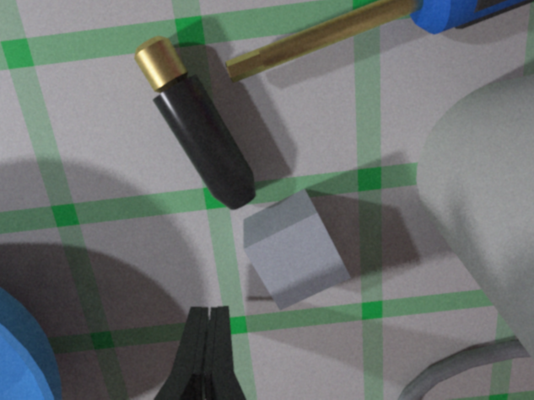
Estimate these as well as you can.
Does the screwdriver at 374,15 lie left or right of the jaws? right
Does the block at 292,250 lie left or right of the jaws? right
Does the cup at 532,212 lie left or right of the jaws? right
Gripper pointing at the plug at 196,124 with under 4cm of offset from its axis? No
